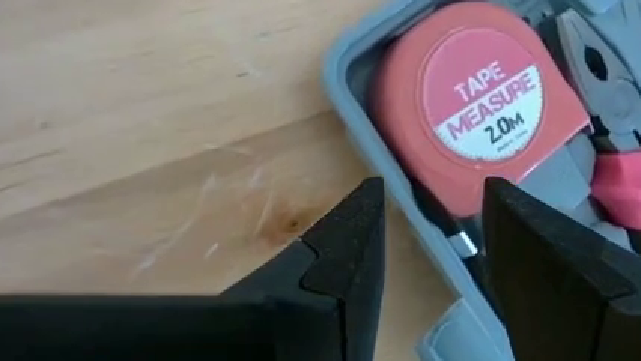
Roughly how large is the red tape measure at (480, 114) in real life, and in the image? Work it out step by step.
Real size ~ 5.8 cm
Edges: (409, 27), (528, 173)
Size in the image = sqrt((528 - 409)**2 + (173 - 27)**2) = 188 px
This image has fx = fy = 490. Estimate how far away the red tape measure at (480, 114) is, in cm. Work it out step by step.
Distance from the camera = focal length * real size / size in the image = 490 * 5.8 / 188 = 15.1 cm
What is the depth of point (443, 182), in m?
0.14
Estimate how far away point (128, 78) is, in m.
0.14
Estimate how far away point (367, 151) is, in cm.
14.6
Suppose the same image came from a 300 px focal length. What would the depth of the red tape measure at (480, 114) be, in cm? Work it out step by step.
Distance from the camera = focal length * real size / size in the image = 300 * 5.8 / 188 = 9.3 cm
